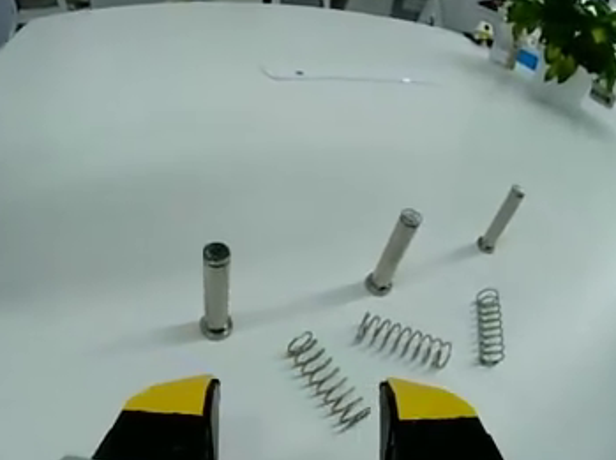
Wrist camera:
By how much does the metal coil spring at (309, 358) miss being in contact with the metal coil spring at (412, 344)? Approximately 21 millimetres.
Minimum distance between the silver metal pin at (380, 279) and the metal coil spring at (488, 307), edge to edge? Approximately 61 millimetres.
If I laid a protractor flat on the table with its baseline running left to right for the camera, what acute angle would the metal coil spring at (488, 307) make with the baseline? Approximately 75°.
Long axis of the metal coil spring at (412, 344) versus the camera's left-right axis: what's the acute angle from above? Approximately 19°.
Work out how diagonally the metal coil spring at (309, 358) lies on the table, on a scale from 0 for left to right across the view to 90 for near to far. Approximately 55°.
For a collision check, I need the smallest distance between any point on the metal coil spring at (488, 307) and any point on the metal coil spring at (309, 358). Approximately 80 millimetres.
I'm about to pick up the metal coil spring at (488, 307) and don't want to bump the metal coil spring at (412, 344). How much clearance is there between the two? Approximately 18 millimetres.
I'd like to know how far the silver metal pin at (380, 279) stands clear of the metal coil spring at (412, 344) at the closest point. Approximately 16 millimetres.
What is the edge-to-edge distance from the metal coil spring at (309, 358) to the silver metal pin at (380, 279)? Approximately 49 millimetres.
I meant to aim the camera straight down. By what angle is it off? Approximately 48°.
